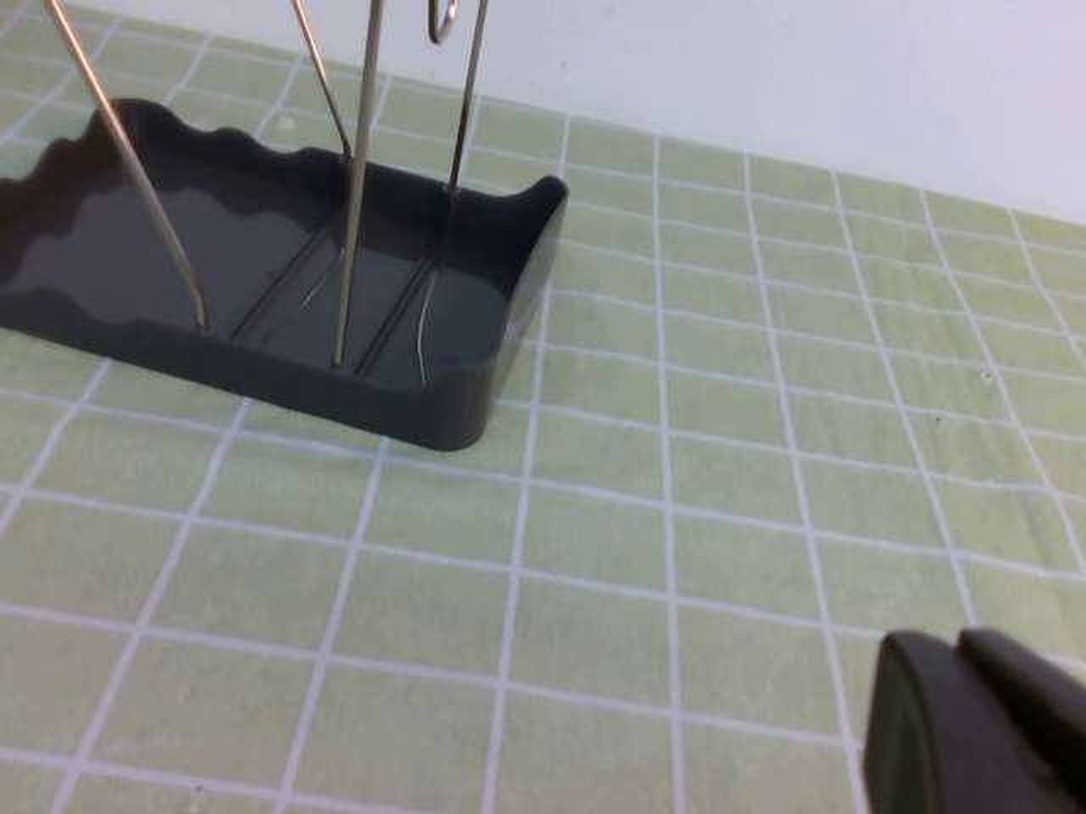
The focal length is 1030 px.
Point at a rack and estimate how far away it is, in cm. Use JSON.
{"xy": [253, 289], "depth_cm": 39.8}
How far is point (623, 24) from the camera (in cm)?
53.3
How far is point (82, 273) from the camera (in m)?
0.39
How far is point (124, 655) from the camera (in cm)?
26.8
